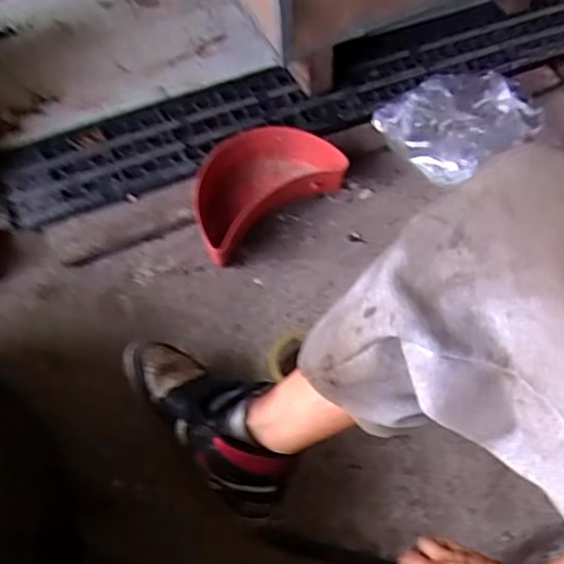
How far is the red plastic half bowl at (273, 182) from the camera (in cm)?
86.5
